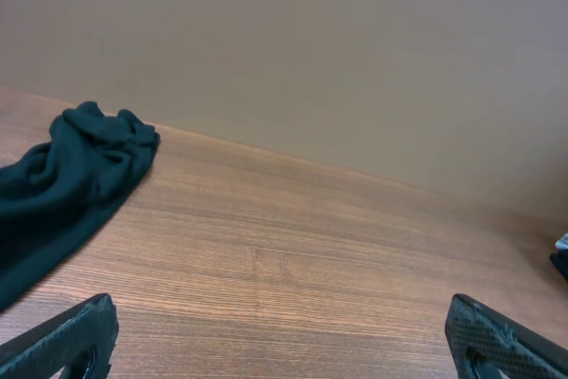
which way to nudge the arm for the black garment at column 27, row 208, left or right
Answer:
left
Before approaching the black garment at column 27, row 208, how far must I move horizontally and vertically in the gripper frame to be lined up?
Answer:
8.2in left and 2.5in down
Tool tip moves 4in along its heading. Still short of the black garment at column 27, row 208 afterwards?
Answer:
yes
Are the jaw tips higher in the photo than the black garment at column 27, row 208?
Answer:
no
